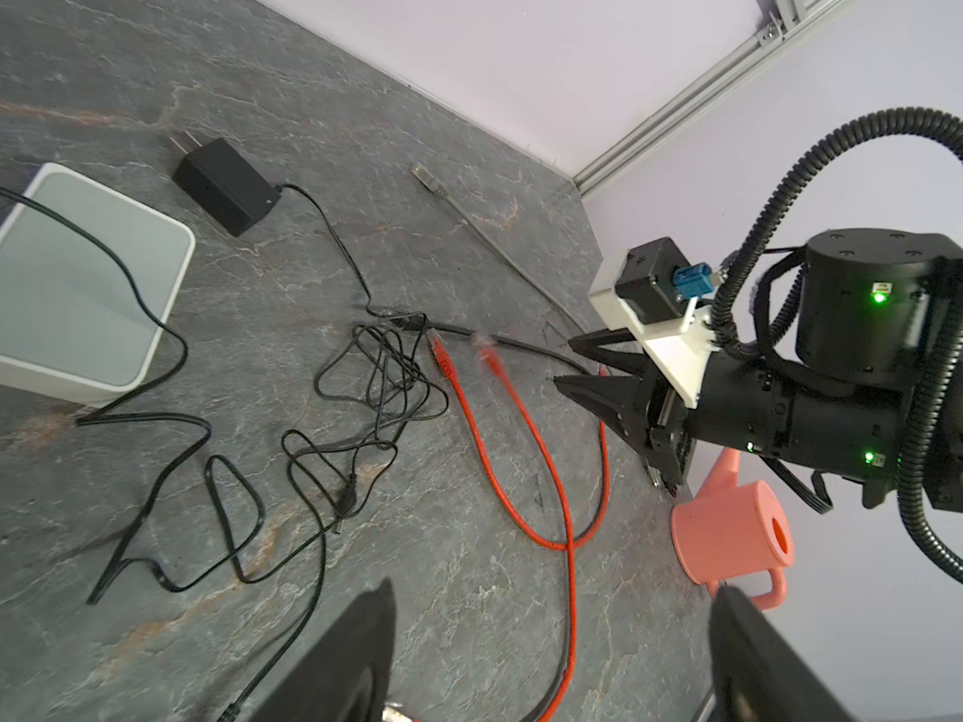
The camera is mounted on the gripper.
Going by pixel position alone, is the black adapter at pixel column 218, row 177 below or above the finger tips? above
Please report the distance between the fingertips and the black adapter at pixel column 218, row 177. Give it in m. 0.335 metres
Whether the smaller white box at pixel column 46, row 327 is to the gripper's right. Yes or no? no
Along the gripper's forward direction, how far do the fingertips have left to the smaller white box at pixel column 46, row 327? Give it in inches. 5.6 inches
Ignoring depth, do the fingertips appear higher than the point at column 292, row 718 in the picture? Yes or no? yes
